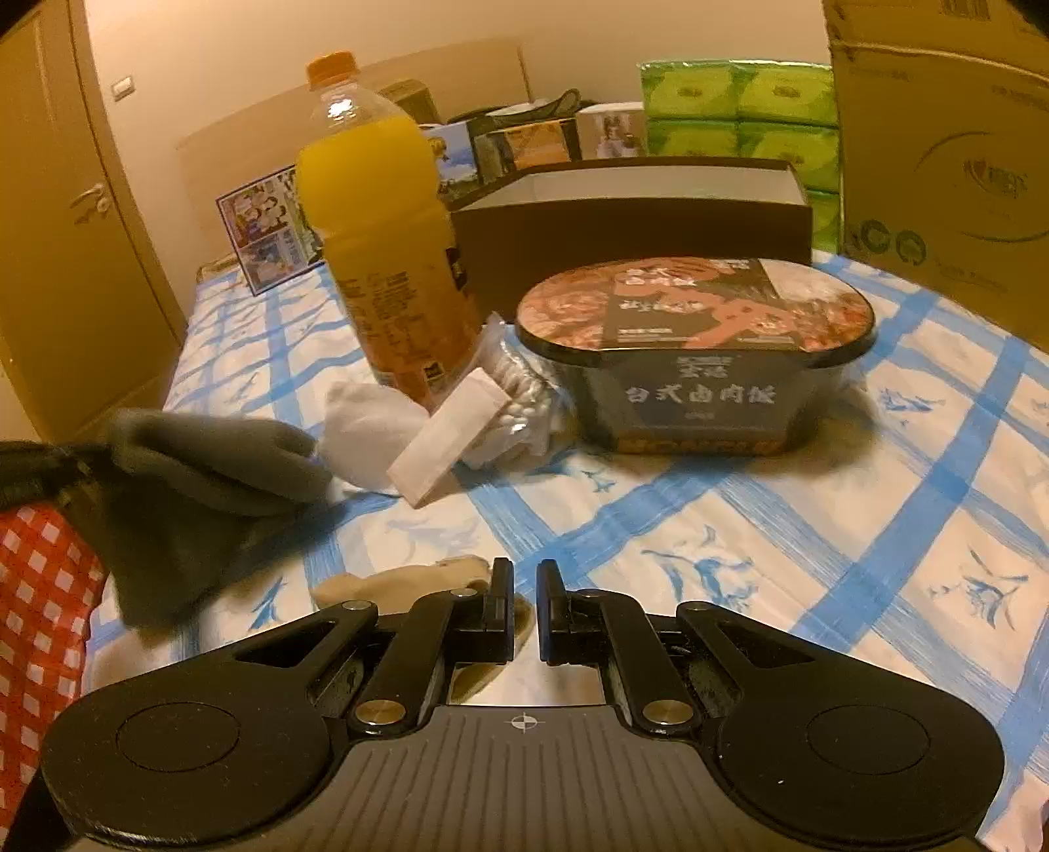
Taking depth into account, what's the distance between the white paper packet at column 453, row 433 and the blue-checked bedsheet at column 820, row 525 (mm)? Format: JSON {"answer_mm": 211}
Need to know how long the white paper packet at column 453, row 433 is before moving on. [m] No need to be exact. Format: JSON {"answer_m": 0.09}
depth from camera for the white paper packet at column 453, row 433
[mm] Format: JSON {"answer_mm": 284}
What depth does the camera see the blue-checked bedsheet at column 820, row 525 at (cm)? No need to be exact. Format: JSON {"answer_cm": 22}
